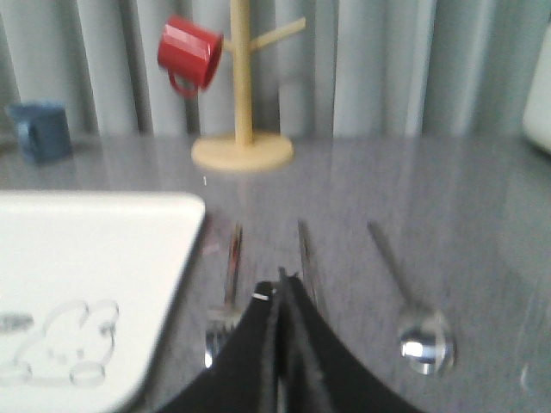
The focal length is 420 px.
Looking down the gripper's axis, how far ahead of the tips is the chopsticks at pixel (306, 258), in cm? 22.7 cm
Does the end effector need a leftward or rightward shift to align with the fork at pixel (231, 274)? Left
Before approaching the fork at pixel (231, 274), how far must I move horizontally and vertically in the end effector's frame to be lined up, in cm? 3.9 cm left, 11.0 cm down
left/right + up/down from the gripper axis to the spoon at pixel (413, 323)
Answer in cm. 9.3 cm right, 11.3 cm down
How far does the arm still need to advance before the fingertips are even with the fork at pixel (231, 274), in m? 0.205 m
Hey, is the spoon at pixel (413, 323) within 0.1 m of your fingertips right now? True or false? False
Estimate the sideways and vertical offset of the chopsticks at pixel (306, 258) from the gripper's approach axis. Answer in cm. 2.4 cm right, 10.8 cm down
